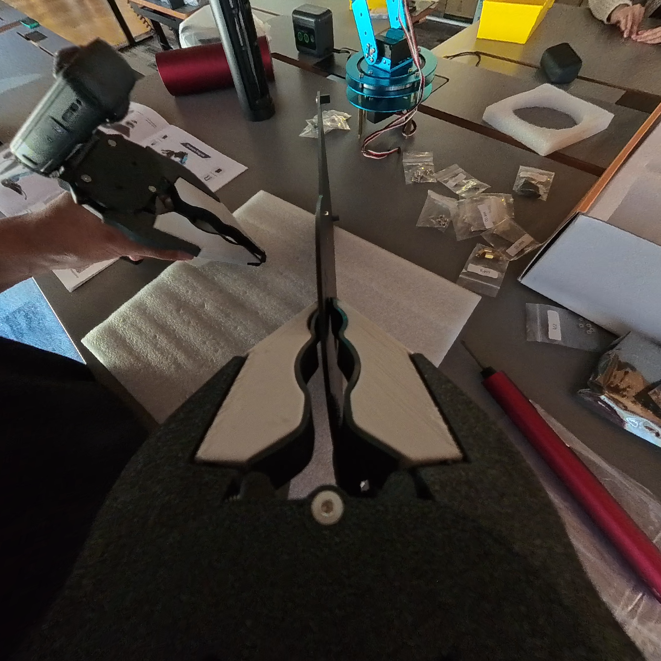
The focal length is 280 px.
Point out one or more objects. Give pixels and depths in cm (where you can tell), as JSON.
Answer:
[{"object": "foam ring", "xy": [547, 118]}, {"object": "white foam sheet", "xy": [214, 314], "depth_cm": 29.7}, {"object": "thin black metal plate", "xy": [323, 214]}, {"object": "black cylinder", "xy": [247, 57], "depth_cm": 40.7}]

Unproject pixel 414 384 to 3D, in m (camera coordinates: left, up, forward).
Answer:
(-0.025, -0.016, 0.084)

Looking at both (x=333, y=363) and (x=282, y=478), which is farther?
(x=333, y=363)

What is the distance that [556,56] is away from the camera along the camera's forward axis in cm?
91.4

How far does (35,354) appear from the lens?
0.26m

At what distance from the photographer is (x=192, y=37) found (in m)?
0.54

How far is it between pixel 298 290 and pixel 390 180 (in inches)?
8.37

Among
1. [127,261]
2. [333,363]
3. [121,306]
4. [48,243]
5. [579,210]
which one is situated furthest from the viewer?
[127,261]

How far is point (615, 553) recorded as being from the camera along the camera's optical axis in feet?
0.61

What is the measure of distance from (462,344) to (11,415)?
14.16 inches

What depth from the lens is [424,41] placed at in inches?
111.45

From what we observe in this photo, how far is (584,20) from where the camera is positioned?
1.11m

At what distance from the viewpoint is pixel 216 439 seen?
0.07 m

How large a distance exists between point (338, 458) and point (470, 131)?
19.15 inches

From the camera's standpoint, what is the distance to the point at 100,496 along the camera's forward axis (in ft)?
0.70

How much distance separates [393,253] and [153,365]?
0.914ft

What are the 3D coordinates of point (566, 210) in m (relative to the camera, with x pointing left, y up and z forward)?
(-0.278, 0.142, 0.326)

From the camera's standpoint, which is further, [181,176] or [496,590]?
[181,176]
